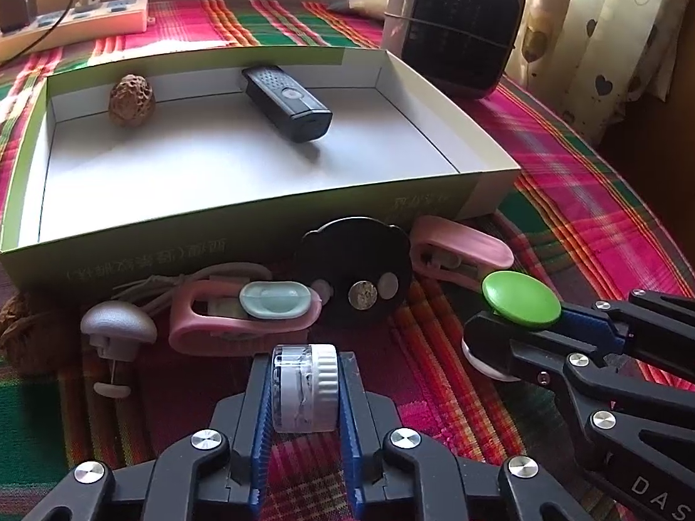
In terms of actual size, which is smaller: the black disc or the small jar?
The small jar
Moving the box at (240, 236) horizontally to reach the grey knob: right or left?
Left
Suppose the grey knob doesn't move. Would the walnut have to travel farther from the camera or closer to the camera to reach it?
Closer
